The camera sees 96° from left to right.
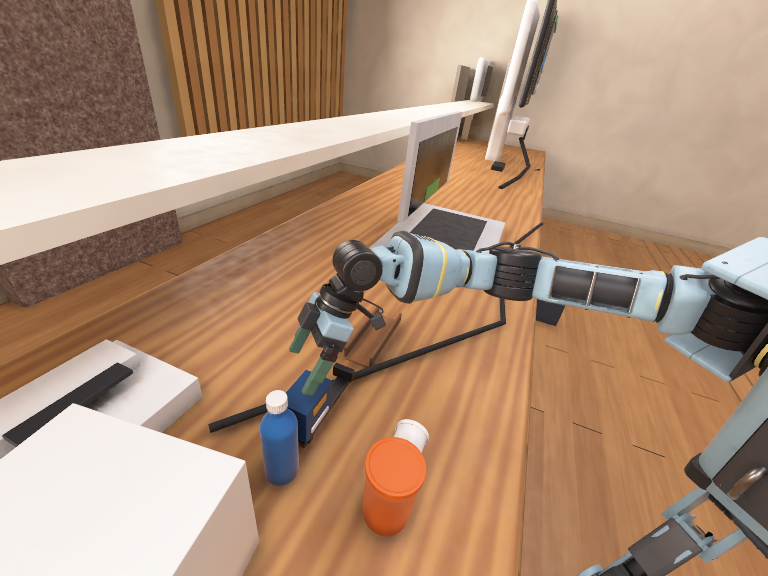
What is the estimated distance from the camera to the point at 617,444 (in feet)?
5.635

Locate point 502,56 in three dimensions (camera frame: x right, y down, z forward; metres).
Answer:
(1.373, -2.682, 4.035)

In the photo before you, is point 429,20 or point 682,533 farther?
point 429,20

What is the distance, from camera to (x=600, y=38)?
3.649 metres

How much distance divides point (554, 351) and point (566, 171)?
9.815 ft

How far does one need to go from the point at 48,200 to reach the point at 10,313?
2278 millimetres

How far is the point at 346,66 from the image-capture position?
15.551 ft

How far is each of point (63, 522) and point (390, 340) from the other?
0.725 meters

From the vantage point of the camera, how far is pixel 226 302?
1.050m

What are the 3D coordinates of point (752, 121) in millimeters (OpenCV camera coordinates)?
(3704, -1674, 3502)

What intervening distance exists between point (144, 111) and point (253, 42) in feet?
4.239

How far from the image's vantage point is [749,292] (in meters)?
0.502

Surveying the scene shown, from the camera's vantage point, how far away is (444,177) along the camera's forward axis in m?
1.745

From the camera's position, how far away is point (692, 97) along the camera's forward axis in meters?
3.588

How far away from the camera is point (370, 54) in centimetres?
455.8

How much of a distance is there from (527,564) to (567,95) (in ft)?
14.693

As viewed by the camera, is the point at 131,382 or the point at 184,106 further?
the point at 184,106

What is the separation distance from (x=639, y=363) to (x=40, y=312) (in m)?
3.704

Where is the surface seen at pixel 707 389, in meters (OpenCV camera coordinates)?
(1.978, 0.621, 2.130)

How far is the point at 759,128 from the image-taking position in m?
3.506

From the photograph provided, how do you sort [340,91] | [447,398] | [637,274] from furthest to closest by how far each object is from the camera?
[340,91] > [447,398] > [637,274]

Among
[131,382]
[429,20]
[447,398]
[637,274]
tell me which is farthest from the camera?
[429,20]
